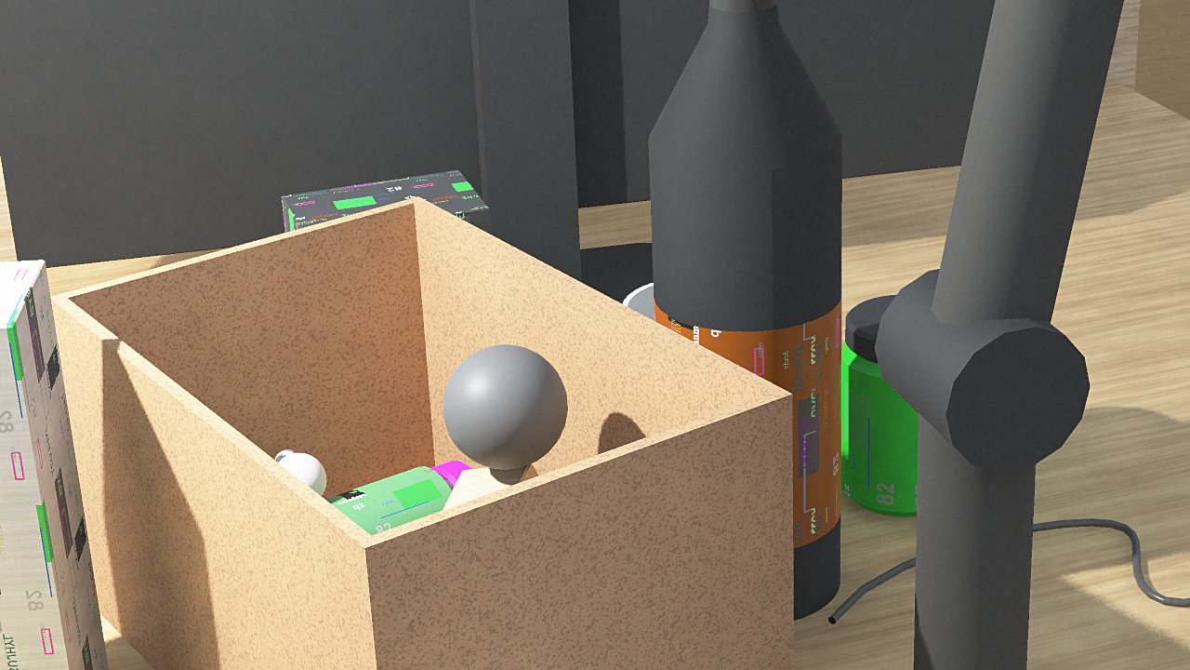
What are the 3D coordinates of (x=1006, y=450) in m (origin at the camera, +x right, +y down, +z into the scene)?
(0.156, 0.044, 0.841)

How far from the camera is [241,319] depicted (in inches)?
42.75

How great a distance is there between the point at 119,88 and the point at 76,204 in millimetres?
76

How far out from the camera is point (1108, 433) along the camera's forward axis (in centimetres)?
122.8

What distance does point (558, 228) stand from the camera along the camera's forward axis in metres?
1.35

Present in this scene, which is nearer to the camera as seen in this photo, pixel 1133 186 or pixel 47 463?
pixel 47 463

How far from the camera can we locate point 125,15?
4.172 feet

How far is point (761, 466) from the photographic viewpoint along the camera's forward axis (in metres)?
0.91

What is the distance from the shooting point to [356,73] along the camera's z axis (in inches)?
51.69

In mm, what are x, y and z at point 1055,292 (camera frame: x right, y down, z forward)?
(175, -16, 838)

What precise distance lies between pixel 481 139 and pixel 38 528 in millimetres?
478

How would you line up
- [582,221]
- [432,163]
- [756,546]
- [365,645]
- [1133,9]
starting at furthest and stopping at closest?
[1133,9]
[582,221]
[432,163]
[756,546]
[365,645]

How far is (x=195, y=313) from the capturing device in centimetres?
107.0

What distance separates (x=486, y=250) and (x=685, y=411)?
6.37 inches

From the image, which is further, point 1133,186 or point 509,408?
point 1133,186

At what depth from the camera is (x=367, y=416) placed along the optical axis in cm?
114.8

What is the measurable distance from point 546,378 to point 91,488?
0.24 m
